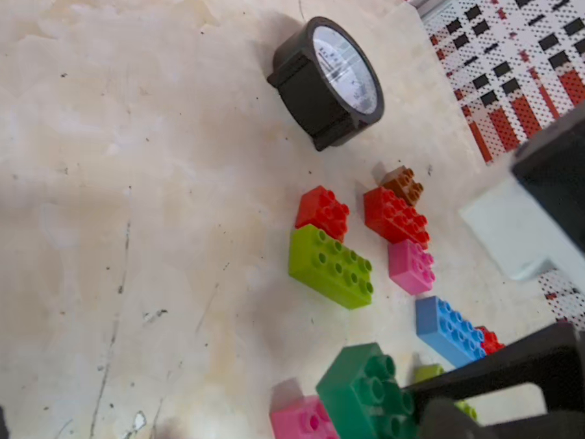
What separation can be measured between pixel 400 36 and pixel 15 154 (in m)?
0.588

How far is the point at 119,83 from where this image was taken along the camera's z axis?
25.1 cm

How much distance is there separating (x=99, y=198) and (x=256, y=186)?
12.3 centimetres

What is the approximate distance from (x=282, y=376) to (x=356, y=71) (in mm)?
282

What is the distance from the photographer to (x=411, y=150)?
535mm

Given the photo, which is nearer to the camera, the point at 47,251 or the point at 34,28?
the point at 47,251

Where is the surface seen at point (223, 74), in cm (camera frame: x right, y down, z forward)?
(-5.4, -10.6, 32.9)

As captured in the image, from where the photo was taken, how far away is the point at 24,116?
7.82 inches

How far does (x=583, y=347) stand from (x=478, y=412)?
10.54 inches

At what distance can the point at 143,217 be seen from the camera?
235 millimetres

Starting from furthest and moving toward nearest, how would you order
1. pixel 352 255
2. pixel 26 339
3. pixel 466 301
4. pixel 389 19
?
pixel 389 19 → pixel 466 301 → pixel 352 255 → pixel 26 339

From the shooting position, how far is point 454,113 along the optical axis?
2.290 ft

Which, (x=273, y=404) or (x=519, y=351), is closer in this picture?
(x=519, y=351)

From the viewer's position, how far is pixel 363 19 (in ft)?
1.913

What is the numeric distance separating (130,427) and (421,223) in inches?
12.22

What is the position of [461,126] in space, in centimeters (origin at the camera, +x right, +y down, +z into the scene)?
(24.2, -13.2, 69.8)

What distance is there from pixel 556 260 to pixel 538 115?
68.3 cm

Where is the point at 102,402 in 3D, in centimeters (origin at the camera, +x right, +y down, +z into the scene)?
(-8.4, 7.6, 18.8)

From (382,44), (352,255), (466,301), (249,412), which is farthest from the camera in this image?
(382,44)

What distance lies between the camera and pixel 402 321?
1.282 feet

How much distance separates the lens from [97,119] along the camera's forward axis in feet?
0.759

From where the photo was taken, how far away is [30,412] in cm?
16.6

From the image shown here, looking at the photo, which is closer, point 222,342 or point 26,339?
point 26,339
